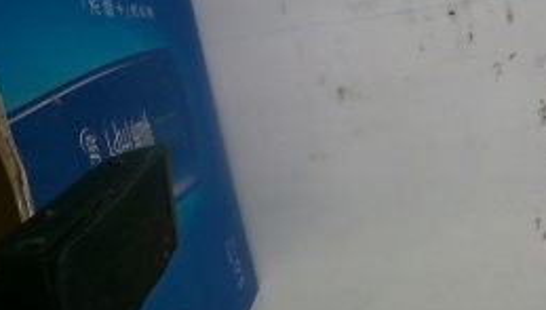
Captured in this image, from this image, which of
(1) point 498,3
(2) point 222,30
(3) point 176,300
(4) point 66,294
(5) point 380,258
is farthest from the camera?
(5) point 380,258

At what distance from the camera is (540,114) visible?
0.245 metres

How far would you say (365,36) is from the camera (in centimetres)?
25.2

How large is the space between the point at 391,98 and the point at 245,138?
0.296ft

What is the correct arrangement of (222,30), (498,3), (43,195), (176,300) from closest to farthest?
1. (43,195)
2. (176,300)
3. (498,3)
4. (222,30)

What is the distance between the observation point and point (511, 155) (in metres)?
0.254

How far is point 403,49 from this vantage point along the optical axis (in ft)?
0.819

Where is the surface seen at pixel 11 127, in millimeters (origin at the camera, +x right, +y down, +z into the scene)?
(-64, -7, 122)

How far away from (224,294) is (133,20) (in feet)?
0.466

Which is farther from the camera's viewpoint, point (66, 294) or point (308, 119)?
point (308, 119)

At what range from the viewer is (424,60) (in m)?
0.249

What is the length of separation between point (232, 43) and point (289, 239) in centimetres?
12.6

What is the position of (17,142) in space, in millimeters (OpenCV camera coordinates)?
(-63, -3, 123)

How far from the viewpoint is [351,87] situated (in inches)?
10.28

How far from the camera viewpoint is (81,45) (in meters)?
0.155

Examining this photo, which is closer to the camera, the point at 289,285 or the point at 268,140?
the point at 268,140

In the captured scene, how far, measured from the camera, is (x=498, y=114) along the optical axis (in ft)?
0.818

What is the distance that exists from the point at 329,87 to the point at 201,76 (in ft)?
0.238

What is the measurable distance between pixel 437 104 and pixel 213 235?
14.4 centimetres

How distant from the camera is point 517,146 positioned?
9.93 inches

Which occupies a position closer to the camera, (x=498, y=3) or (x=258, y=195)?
(x=498, y=3)

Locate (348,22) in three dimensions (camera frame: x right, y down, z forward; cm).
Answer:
(4.3, -7.5, 25.1)

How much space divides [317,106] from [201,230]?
96 mm
